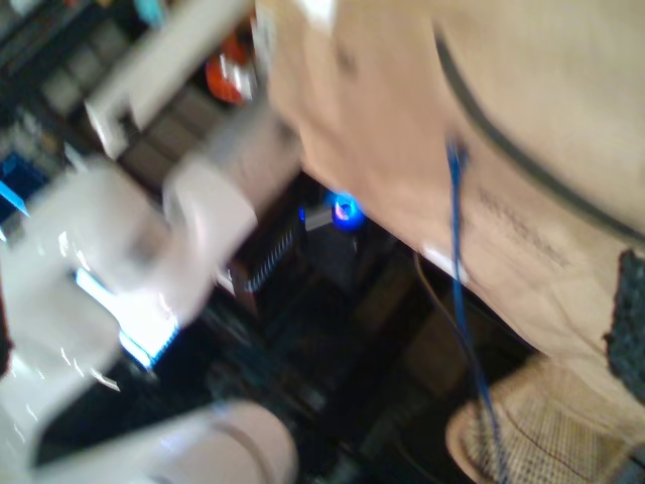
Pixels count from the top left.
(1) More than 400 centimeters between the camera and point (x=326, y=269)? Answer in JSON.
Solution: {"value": false}
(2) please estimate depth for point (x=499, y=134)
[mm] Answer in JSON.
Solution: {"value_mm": 473}
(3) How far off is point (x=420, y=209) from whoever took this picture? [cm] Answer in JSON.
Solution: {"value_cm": 62.7}
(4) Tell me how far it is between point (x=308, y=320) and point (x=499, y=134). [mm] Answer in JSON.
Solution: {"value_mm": 2667}
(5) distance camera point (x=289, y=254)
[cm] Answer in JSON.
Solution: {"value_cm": 220.7}
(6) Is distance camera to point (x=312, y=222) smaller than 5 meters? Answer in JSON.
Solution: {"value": true}
